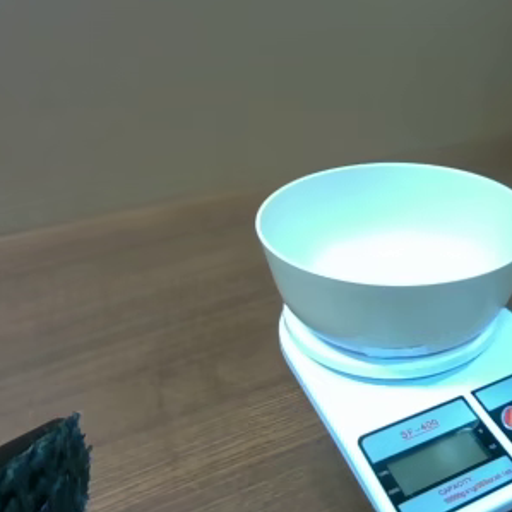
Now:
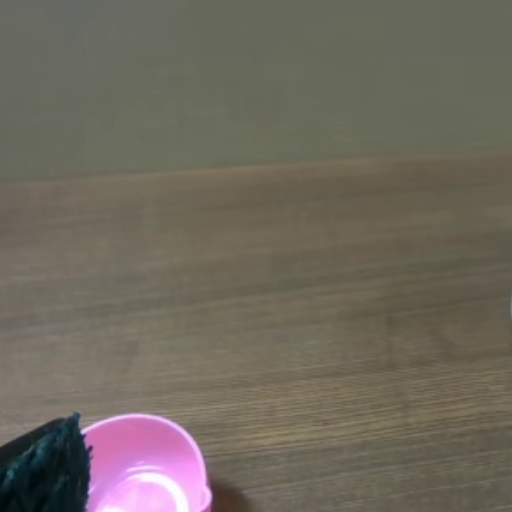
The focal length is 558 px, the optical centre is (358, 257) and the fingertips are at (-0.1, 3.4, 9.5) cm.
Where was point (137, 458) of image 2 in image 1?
out of view
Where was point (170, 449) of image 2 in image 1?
out of view
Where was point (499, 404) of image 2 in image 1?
[268, 435]
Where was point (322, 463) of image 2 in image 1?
out of view
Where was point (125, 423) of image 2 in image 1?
out of view
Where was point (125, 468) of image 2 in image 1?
out of view
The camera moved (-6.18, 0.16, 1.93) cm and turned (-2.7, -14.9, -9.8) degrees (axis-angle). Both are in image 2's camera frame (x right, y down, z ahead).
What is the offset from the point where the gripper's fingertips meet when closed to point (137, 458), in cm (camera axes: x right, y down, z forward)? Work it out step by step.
In image 1: out of view, so can't triangulate
Estimated depth ≈ 25.1 cm
Right of the camera = (x − centre x) × depth / focal length = (137 − 358) × 25.1 / 558 = -9.9 cm
Down from the camera = (y − centre y) × depth / focal length = (458 − 257) × 25.1 / 558 = 9.0 cm
From the fingertips = (right, down, depth) − fingertips = (-9.9, 9.0, 25.1) − (-0.1, 3.4, 9.5) = (-9.8, 5.6, 15.6) cm
Between the fingers? no
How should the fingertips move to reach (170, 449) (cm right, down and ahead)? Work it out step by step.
In image 1: out of view, so can't triangulate
Estimated depth ≈ 24.6 cm
Right of the camera = (x − centre x) × depth / focal length = (170 − 358) × 24.6 / 558 = -8.3 cm
Down from the camera = (y − centre y) × depth / focal length = (449 − 257) × 24.6 / 558 = 8.5 cm
From the fingertips = (right, down, depth) − fingertips = (-8.3, 8.5, 24.6) − (-0.1, 3.4, 9.5) = (-8.2, 5.1, 15.1) cm
Between the fingers? no
